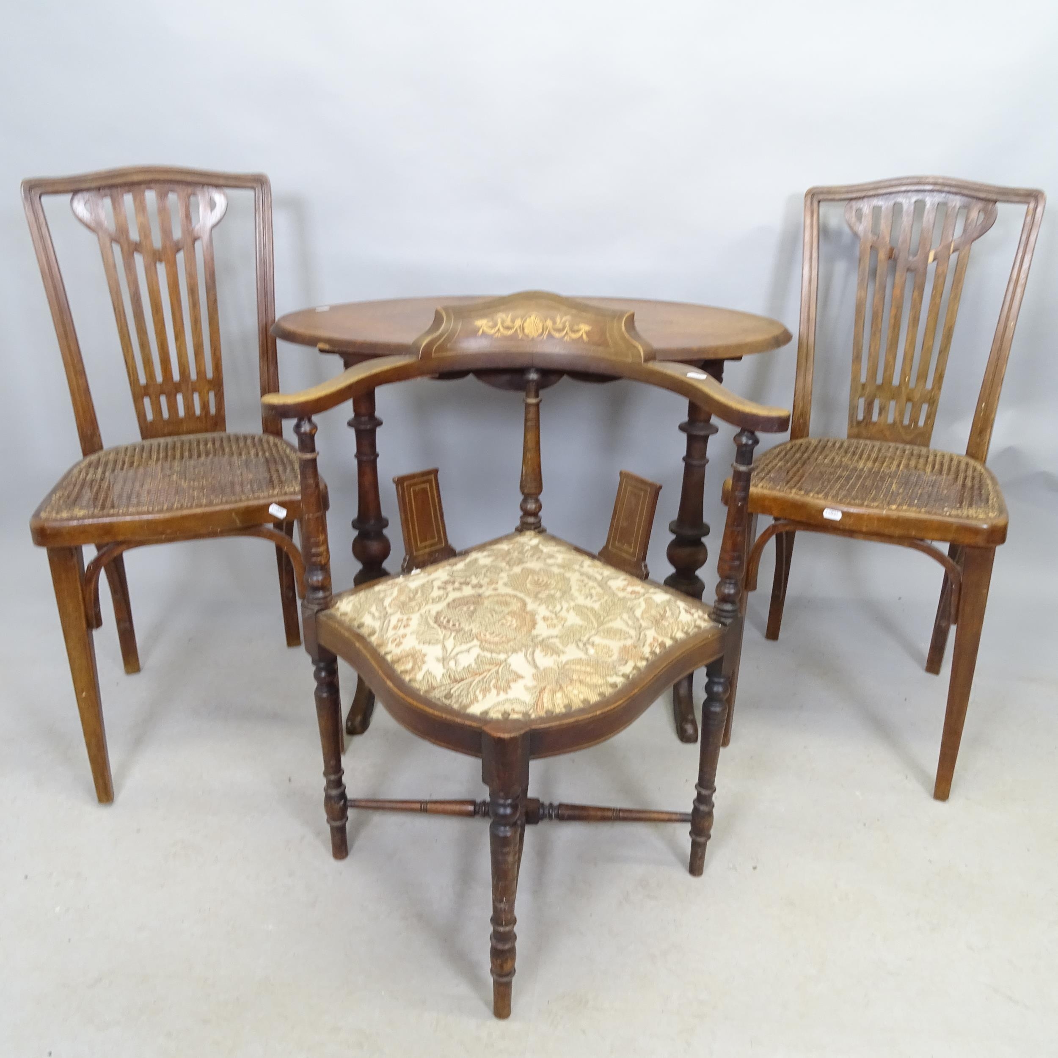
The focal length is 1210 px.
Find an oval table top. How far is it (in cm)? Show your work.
Location: (416, 314)
Endpoints: (276, 323), (788, 331)
Span in the image = √((788 − 276)² + (331 − 323)²) = 512 px
Real span ≈ 78.1 cm
Depth = focal length × real span / span in the image = 1210 × 78.1 / 512 = 184.6 cm
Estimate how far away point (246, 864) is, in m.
1.77
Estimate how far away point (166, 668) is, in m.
2.27
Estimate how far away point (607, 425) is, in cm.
245.7
